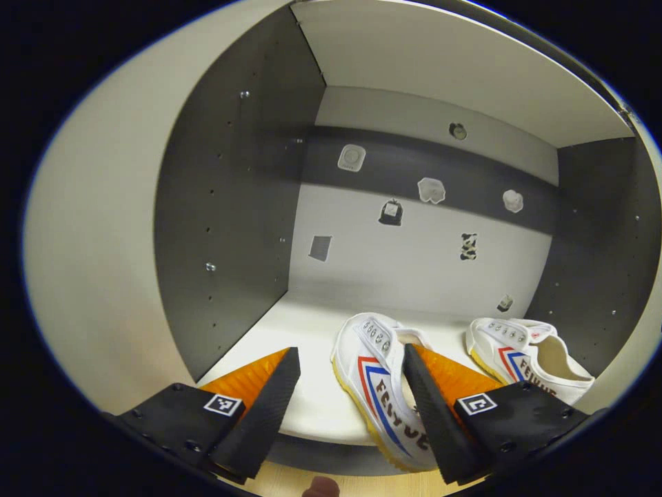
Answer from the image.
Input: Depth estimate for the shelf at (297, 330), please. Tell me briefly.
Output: Around 27.3 centimeters.
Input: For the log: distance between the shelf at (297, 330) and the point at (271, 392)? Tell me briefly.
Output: The distance is about 19.1 centimeters.
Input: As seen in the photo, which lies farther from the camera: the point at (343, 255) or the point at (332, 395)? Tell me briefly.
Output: the point at (343, 255)
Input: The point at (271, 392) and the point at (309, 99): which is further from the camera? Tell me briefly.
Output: The more distant is the point at (309, 99).
